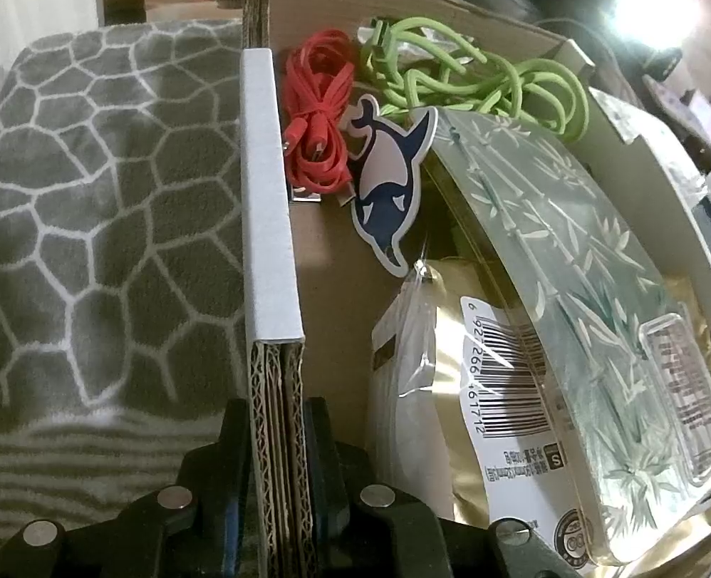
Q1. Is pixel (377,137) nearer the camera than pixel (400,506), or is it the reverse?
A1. Pixel (400,506).

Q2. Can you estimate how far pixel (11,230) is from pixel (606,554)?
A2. About 22.7 centimeters.

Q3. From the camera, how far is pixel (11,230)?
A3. About 13.7 centimeters.

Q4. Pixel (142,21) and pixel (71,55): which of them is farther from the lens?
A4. Pixel (142,21).

